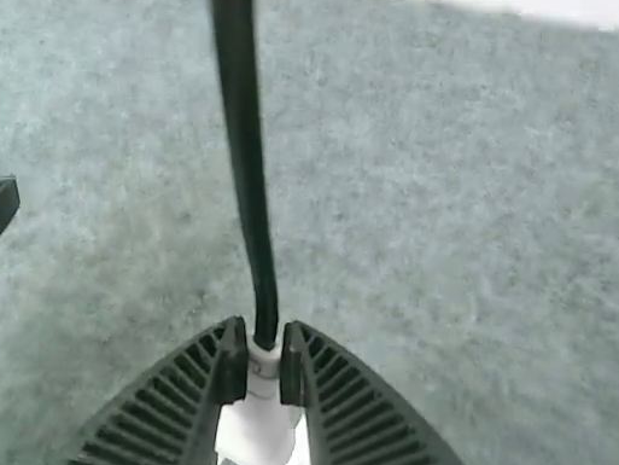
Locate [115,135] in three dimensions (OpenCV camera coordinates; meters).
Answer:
(-0.114, -0.057, 0.321)

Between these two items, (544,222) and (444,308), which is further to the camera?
(544,222)

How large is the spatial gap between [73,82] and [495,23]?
27.6 centimetres

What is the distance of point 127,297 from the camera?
0.833 feet

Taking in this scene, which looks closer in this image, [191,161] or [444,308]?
[444,308]

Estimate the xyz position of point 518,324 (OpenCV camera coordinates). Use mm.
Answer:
(90, 39, 235)

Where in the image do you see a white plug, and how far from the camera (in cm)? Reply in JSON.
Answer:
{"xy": [256, 430], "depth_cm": 13.5}

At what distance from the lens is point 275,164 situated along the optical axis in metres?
0.299

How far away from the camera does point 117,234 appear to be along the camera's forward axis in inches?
10.89

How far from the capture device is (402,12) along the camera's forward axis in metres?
0.374

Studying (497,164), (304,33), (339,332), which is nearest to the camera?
(339,332)

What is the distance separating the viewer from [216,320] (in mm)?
244

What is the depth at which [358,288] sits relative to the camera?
250 mm

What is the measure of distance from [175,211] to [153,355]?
0.263ft

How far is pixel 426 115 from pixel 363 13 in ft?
0.351

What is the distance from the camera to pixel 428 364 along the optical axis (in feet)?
0.742

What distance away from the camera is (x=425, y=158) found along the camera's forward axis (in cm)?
29.5

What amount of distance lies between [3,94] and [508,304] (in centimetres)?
32.7
